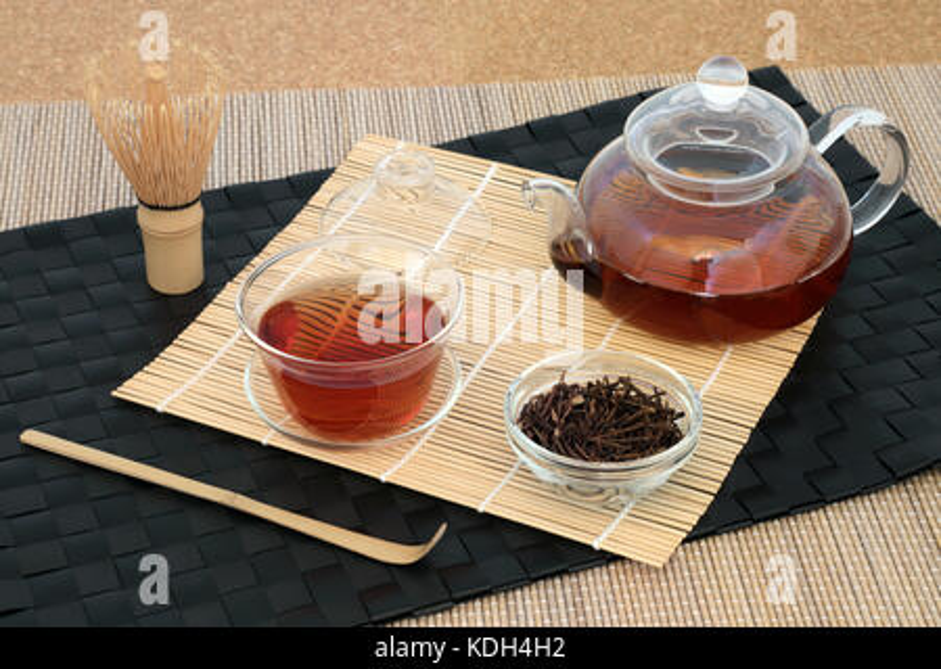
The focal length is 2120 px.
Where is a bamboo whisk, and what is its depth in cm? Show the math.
Location: (162, 149)
Edge pixels: (134, 47), (182, 291)
Apparent span = √((182 − 134)² + (291 − 47)²) = 249 px
True span ≈ 10.9 cm
Distance = focal length × true span / apparent span = 2120 × 10.9 / 249 = 92.8 cm
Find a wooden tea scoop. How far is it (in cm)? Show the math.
Location: (241, 502)
Edge pixels: (19, 435), (421, 557)
Apparent span = √((421 − 19)² + (557 − 435)²) = 420 px
True span ≈ 16.6 cm
Distance = focal length × true span / apparent span = 2120 × 16.6 / 420 = 83.8 cm
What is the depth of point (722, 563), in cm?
84.9
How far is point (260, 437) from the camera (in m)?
0.88
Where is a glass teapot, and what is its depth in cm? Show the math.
Location: (716, 212)
Edge pixels: (553, 245), (904, 170)
Apparent span = √((904 − 553)² + (245 − 170)²) = 359 px
True span ≈ 15.3 cm
Distance = focal length × true span / apparent span = 2120 × 15.3 / 359 = 90.4 cm
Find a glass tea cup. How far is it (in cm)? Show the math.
Location: (352, 333)
Edge pixels: (289, 249), (423, 427)
Apparent span = √((423 − 289)² + (427 − 249)²) = 223 px
True span ≈ 9.3 cm
Distance = focal length × true span / apparent span = 2120 × 9.3 / 223 = 88.4 cm
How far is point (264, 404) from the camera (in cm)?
89.4
